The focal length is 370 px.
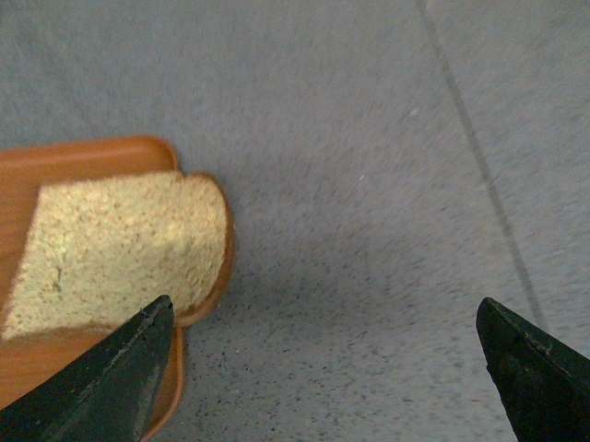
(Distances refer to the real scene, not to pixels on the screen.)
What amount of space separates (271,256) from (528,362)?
0.639 feet

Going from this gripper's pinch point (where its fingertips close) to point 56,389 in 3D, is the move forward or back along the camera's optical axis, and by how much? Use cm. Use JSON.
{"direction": "back", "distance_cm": 3.5}

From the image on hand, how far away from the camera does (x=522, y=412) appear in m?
0.08

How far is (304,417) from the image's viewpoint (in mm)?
215

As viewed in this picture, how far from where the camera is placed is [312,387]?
0.22 metres

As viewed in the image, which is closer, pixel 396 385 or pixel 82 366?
pixel 82 366

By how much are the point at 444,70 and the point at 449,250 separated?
199 mm

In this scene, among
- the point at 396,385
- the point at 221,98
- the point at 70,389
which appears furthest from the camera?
the point at 221,98

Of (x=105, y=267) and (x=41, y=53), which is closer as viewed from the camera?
(x=105, y=267)

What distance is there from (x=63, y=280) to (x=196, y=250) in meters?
0.09

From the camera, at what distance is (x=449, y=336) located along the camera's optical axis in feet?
0.78

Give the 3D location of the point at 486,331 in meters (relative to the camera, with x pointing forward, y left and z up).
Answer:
(0.096, -0.050, -0.028)

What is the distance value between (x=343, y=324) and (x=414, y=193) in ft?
0.39

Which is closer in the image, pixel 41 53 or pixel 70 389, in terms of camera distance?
pixel 70 389

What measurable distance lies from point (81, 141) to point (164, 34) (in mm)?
154

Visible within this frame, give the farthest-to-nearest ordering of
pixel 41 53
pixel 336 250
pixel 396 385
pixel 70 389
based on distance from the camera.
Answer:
pixel 41 53 → pixel 336 250 → pixel 396 385 → pixel 70 389

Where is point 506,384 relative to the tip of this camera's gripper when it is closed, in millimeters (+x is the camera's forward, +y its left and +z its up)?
(-13, -43, -16)

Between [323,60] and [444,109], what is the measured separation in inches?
4.97

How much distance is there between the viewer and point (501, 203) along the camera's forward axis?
0.941ft

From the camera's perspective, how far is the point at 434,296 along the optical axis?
25.0 centimetres

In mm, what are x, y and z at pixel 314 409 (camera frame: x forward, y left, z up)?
(217, -12, -109)

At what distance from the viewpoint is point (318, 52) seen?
0.37m

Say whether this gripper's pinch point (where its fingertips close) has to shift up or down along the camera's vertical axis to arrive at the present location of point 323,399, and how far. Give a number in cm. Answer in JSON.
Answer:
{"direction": "down", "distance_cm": 8.2}

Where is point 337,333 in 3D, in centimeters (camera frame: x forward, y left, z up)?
(23.7, -2.7, -7.0)

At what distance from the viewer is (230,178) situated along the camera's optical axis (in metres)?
0.29

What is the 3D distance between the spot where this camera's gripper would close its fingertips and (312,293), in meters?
0.15

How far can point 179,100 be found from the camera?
0.33 metres
